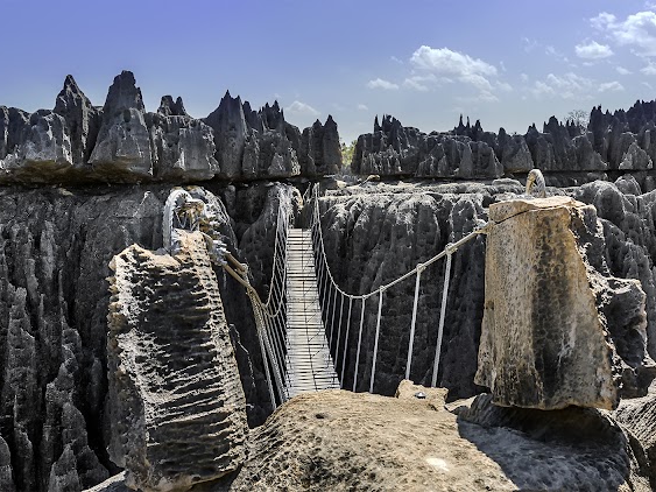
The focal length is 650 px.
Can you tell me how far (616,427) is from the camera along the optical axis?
285 centimetres

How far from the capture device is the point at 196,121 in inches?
537

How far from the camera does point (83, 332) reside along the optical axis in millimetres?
11828

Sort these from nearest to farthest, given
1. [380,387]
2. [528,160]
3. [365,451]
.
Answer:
[365,451] → [380,387] → [528,160]

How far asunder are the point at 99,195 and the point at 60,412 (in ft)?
14.2

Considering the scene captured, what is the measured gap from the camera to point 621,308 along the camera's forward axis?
281 cm

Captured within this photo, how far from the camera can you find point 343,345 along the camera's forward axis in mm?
9779

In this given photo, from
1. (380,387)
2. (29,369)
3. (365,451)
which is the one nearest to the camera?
(365,451)

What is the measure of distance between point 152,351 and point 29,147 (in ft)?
34.8

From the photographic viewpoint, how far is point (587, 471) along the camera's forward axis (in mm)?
2540

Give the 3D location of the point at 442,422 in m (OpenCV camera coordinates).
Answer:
(0.53, 0.83, 3.03)

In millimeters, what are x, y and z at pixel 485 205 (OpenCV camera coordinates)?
(2527, -646, 10392)

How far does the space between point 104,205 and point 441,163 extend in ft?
29.0

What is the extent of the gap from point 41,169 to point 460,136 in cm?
1134

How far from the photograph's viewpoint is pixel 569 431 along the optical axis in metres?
2.85

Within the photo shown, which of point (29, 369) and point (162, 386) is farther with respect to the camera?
point (29, 369)

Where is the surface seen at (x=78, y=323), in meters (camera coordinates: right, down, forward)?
(-4.51, 1.40, 11.85)

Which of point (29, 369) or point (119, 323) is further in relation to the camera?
point (29, 369)

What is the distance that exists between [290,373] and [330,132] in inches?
352

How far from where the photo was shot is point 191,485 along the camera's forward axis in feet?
8.53

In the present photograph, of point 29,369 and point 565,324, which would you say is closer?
point 565,324

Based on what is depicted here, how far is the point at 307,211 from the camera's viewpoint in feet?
44.4

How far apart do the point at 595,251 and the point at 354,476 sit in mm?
1466
